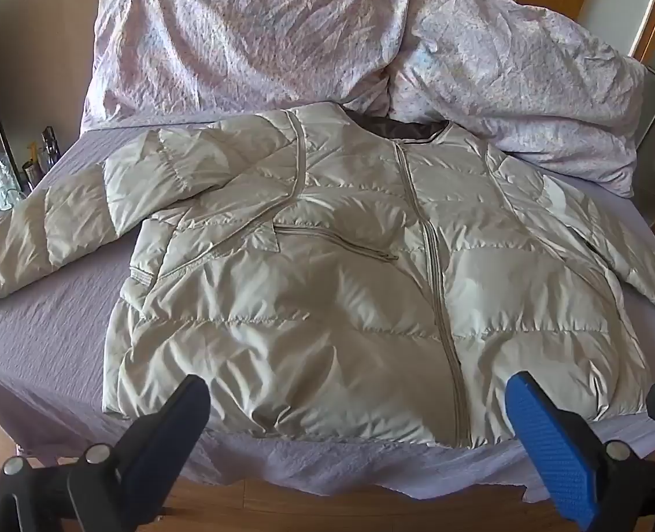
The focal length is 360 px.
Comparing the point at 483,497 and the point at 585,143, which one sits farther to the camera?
the point at 483,497

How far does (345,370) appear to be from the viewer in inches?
9.11

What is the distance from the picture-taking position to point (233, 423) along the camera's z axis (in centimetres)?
20.9

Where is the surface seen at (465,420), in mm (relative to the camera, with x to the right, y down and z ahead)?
(105, 119, 240)

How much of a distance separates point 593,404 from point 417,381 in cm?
16.7

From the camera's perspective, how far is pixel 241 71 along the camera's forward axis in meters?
0.52

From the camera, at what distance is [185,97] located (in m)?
0.54

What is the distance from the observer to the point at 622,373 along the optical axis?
258mm

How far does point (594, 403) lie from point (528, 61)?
0.57m

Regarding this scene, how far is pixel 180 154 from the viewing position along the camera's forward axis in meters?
0.41

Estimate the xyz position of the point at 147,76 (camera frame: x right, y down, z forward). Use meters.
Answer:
(-0.331, -0.341, 0.514)

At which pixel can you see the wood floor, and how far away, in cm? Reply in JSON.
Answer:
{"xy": [256, 516], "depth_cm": 76.1}

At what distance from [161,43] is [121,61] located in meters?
0.09

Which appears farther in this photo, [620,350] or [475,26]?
[475,26]

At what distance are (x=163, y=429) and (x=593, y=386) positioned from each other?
1.059ft

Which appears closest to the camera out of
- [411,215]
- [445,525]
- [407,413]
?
[407,413]

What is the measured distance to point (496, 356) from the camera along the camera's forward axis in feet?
0.89

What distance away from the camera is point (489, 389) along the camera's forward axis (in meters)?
0.25
